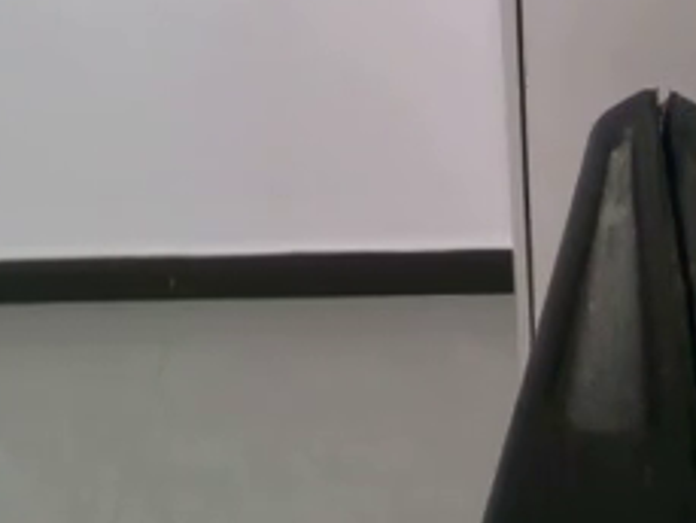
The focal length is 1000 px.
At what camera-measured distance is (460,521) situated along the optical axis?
36.56 inches

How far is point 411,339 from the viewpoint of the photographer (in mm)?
1060

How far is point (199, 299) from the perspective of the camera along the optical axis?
1.129m

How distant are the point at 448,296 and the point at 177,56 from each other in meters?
0.379

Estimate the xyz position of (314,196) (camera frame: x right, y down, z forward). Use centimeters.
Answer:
(-2.9, -6.5, 100.7)

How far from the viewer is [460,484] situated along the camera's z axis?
3.150 feet

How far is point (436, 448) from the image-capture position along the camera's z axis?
985 millimetres

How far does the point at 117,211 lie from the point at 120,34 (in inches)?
8.72

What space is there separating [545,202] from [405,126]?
34.3 cm

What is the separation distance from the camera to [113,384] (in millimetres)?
1092

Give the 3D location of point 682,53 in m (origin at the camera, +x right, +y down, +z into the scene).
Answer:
(0.175, -0.110, 0.502)

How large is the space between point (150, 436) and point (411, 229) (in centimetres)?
31.9

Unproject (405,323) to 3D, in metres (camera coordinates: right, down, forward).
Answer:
(0.063, 0.065, 1.075)

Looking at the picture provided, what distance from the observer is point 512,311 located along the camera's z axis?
1052 millimetres

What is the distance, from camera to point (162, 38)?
883 mm

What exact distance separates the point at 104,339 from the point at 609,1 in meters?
0.772

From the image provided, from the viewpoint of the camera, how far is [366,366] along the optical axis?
1.054 m
